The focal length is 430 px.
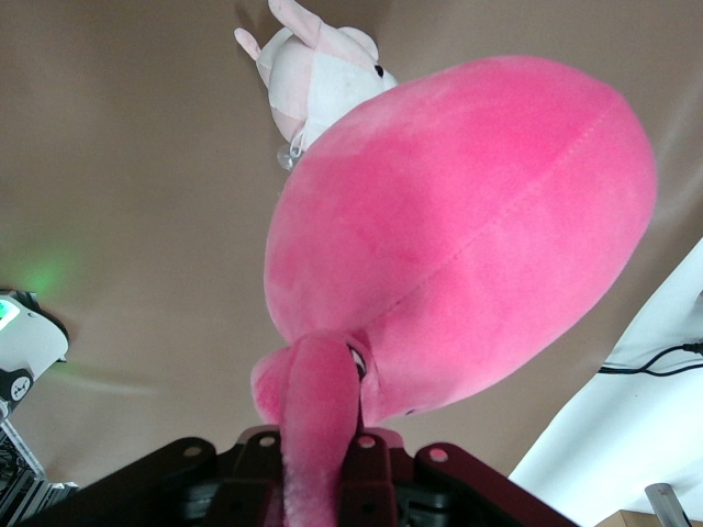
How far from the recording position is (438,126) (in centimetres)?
16.6

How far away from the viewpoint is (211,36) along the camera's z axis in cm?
44.3

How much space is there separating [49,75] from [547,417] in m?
0.994

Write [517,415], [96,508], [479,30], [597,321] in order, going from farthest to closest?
[517,415], [597,321], [479,30], [96,508]

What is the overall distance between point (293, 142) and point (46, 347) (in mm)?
638

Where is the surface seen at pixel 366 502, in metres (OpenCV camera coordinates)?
(0.002, 0.049, 0.089)

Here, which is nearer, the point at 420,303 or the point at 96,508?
the point at 96,508

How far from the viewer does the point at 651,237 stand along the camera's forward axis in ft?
1.924

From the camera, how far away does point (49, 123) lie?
511 mm

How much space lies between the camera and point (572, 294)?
0.539 feet

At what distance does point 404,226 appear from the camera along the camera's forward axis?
0.161 meters

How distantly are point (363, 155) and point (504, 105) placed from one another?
59mm

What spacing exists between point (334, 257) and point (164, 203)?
0.489m

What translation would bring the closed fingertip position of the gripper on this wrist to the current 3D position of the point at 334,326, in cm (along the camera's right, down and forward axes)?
(0.2, -3.9, 0.3)

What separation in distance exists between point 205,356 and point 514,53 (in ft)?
2.251

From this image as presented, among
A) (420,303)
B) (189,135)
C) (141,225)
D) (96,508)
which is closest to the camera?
(96,508)

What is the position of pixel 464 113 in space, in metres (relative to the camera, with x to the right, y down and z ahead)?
(0.043, -0.060, 0.166)

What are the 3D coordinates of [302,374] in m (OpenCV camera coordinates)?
(-0.016, 0.033, 0.131)

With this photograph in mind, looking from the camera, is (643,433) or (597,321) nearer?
(597,321)

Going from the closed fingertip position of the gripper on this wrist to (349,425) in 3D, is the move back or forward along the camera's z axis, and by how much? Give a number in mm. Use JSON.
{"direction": "back", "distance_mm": 46}

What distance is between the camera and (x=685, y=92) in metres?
0.460

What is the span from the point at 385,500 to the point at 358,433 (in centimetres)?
3.7

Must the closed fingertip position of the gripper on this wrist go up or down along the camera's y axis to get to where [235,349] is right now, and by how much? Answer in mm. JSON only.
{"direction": "down", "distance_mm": 86}

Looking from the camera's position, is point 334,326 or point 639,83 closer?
point 334,326

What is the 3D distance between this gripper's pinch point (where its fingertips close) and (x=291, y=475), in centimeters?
5.8

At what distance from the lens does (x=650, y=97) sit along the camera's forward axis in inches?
18.28

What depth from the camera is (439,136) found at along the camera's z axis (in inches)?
6.46
